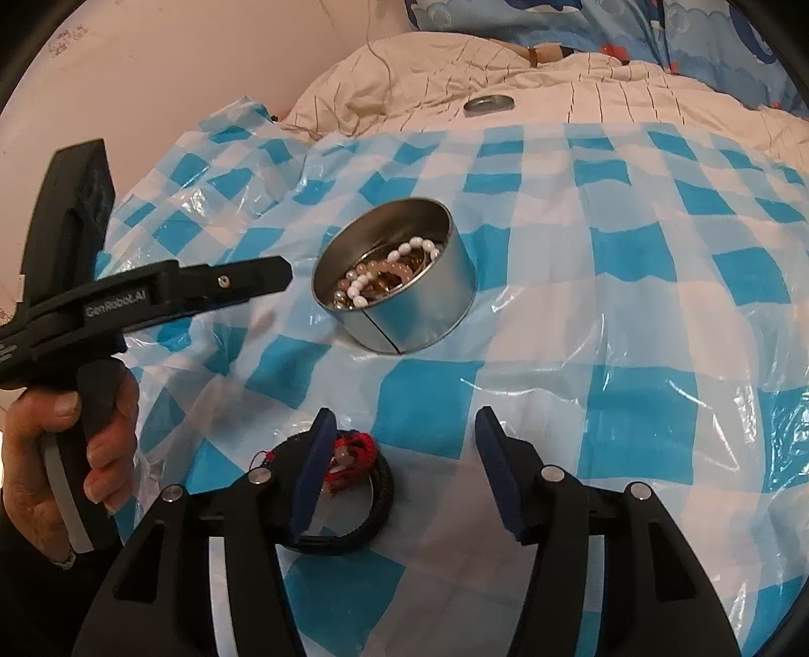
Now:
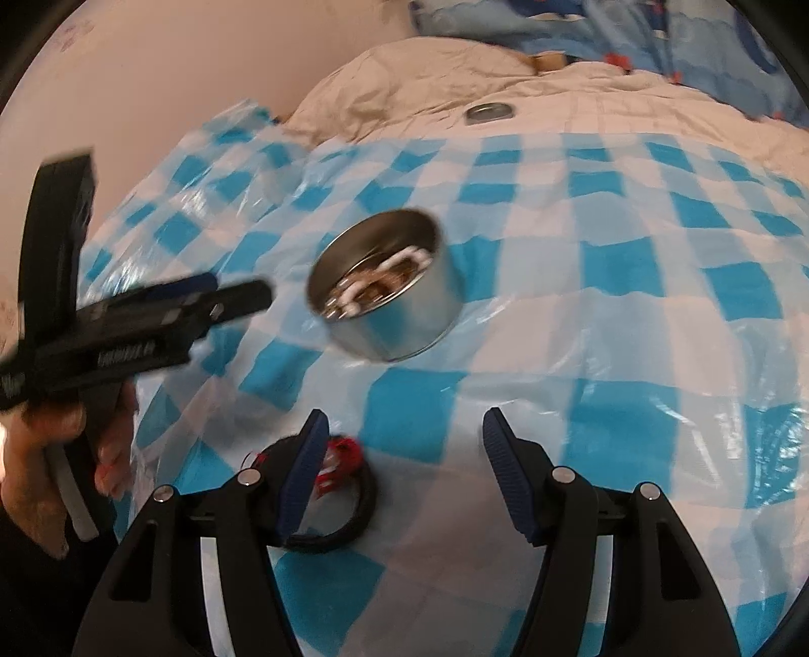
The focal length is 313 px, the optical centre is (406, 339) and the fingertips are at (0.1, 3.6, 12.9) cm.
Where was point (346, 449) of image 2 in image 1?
[359, 446]
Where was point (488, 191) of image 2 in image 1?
[493, 181]
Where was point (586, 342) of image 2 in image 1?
[603, 329]
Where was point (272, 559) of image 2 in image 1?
[281, 559]
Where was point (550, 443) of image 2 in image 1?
[570, 433]
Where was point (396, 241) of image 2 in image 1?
[403, 232]
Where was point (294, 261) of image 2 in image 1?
[298, 254]
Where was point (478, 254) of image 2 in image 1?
[487, 242]
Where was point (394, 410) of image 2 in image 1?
[408, 404]
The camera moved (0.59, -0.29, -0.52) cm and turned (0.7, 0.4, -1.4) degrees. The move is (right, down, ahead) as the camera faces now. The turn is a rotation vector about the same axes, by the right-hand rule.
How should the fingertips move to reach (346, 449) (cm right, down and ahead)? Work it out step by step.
Match in image 1: (359, 446)
Lens distortion: small
With the camera's turn undone = (359, 446) rotated by (-0.7, -0.4, 1.4) degrees = (354, 449)
Disparity in x = 354 - 346 = 8 px, too small to triangulate
Depth: about 15.2 cm
Right of the camera: about -3.1 cm
Down from the camera: about 5.7 cm
Offset = (right, down, depth) - fingertips = (-3.1, 5.7, 15.2) - (0.1, 3.6, 12.9) = (-3.2, 2.1, 2.3) cm
Between the fingers? no
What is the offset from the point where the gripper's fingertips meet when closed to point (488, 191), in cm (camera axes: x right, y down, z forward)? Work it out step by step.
Match in image 1: (493, 181)
Lens distortion: too large to triangulate
Depth: about 27.5 cm
Right of the camera: about 8.1 cm
Down from the camera: about -14.5 cm
Offset = (right, down, depth) - fingertips = (8.1, -14.5, 27.5) - (0.1, 3.6, 12.9) = (8.0, -18.1, 14.6) cm
Between the fingers? no
